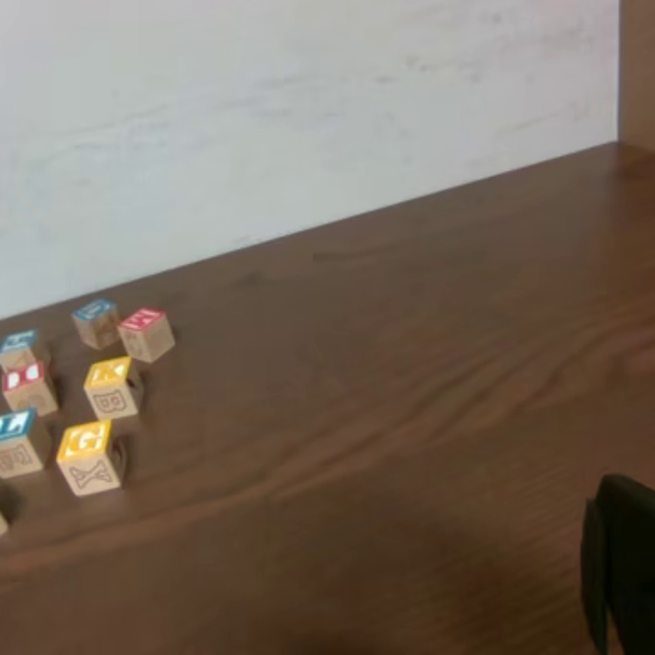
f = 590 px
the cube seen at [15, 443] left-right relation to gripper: left
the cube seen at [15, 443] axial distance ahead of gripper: 23.2 centimetres
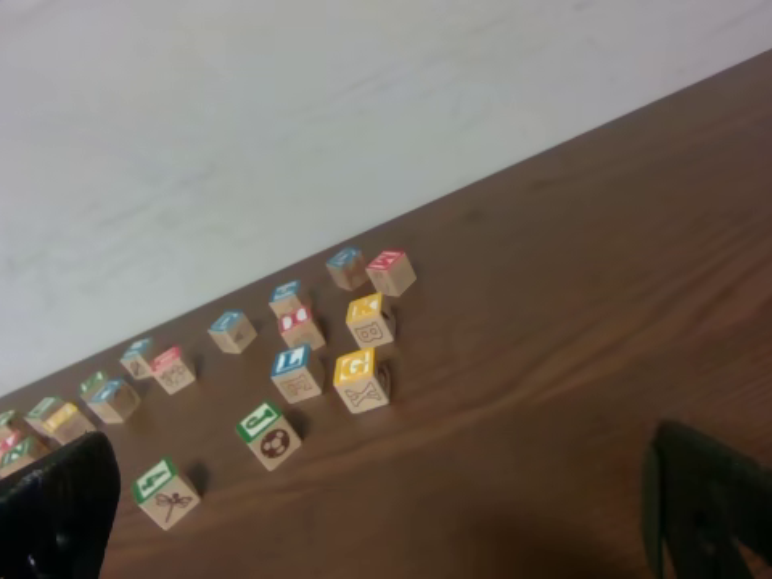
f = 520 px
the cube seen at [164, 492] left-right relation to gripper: left
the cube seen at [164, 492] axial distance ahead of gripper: 18.7 centimetres
